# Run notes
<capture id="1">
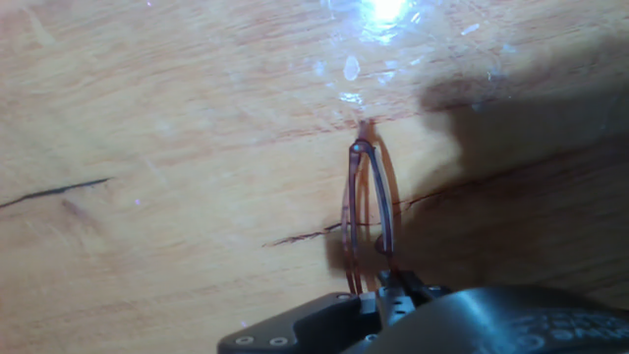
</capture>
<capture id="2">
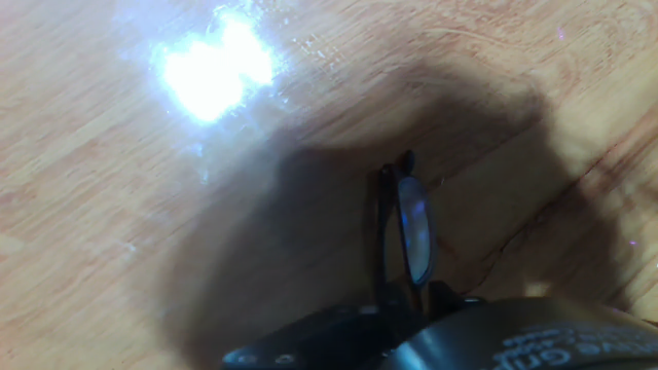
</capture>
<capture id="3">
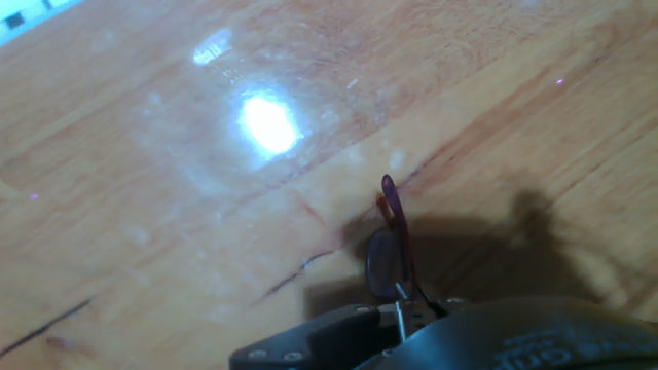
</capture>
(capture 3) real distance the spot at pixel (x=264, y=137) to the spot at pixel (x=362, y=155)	7.0 cm
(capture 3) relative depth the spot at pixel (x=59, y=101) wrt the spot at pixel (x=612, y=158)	-7.7 cm
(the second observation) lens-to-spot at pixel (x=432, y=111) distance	21.8 cm
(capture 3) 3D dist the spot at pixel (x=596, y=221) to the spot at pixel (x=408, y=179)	15.9 cm
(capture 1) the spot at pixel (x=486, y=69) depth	21.5 cm
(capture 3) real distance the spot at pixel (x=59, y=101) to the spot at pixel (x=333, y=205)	18.9 cm
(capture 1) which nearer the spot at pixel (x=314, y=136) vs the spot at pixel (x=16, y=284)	The spot at pixel (x=314, y=136)
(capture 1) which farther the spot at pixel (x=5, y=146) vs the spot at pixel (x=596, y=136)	The spot at pixel (x=5, y=146)
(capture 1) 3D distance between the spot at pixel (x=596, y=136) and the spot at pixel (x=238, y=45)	18.3 cm
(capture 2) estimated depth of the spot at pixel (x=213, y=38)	19.8 cm
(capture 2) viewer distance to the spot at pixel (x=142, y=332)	21.3 cm
